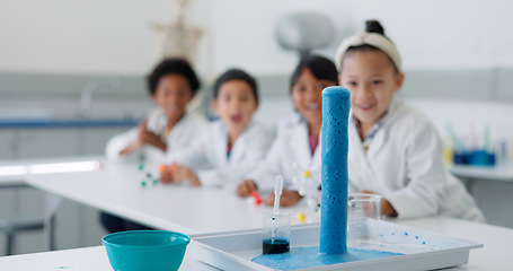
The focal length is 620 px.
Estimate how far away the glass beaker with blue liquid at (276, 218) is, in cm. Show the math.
Edges: (277, 175), (277, 253)
True size ≈ 14.5 cm
Size in the image = 253 - 175 = 78 px
Distance from the camera = focal length * true size / size in the image = 620 * 14.5 / 78 = 115.3 cm
